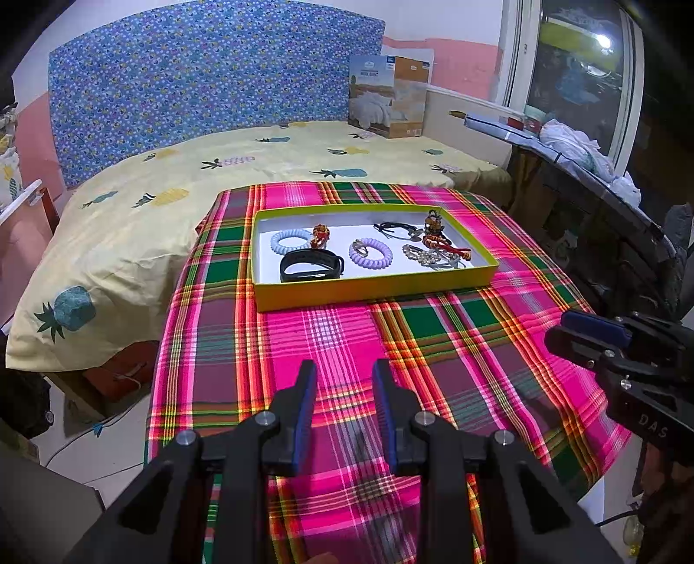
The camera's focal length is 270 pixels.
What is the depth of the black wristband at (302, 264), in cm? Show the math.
Real size ≈ 6.9 cm
Endpoints: (279, 266), (343, 262)
Size in the image = √((343 - 279)² + (266 - 262)²) = 64 px
Depth = focal length × real size / size in the image = 270 × 6.9 / 64 = 29.1 cm
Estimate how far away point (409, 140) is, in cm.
130.6
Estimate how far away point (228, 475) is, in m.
0.053
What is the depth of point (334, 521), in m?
0.122
